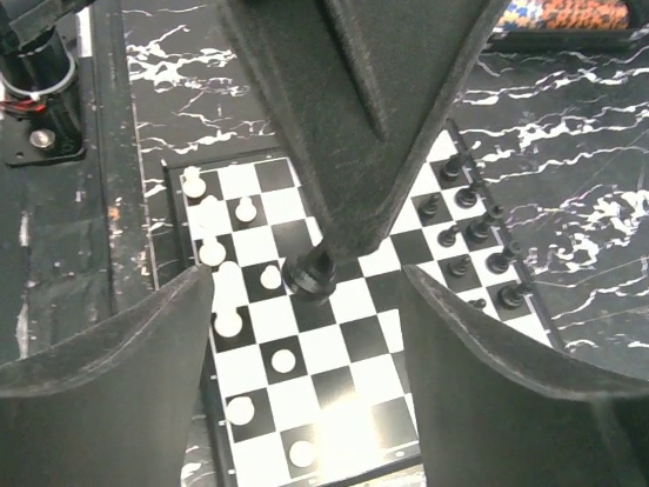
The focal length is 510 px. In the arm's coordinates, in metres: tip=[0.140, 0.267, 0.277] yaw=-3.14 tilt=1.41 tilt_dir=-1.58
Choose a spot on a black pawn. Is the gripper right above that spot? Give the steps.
Black pawn: pixel (497, 262)
Going straight down, the gripper lands at: (304, 278)
Gap right in the picture ≈ 0.183 m
Gap up in the picture ≈ 0.124 m
Picture right, in the arm's axes = (cos(yaw), sin(yaw)) = (cos(-3.14), sin(-3.14)) = (-1.000, -0.002)
Picture up, in the arm's axes = (-sin(yaw), cos(yaw)) = (0.002, -1.000)
Move = gap right × picture right + gap up × picture up = 0.183 × (-1.000, -0.002) + 0.124 × (0.002, -1.000) = (-0.183, -0.124) m
Target = tip + move = (0.140, 0.267) + (-0.183, -0.124) = (-0.043, 0.143) m
Distance to move = √((-0.183)² + (-0.124)²) = 0.221 m
Lined up (within 0.02 m)? 0.221 ≥ 0.02, so no
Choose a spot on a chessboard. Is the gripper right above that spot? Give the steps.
Chessboard: pixel (307, 393)
Going straight down, the gripper lands at: (304, 278)
Gap right in the picture ≈ 0.024 m
Gap up in the picture ≈ 0.016 m (as if seen from straight overhead; perspective puts the point's pixel below the landing spot)
Picture right, in the arm's axes = (cos(yaw), sin(yaw)) = (cos(-3.14), sin(-3.14)) = (-1.000, -0.002)
Picture up, in the arm's axes = (-sin(yaw), cos(yaw)) = (0.002, -1.000)
Move = gap right × picture right + gap up × picture up = 0.024 × (-1.000, -0.002) + 0.016 × (0.002, -1.000) = (-0.024, -0.016) m
Target = tip + move = (0.140, 0.267) + (-0.024, -0.016) = (0.116, 0.251) m
Distance to move = √((-0.024)² + (-0.016)²) = 0.029 m
Lined up (within 0.02 m)? 0.029 ≥ 0.02, so no
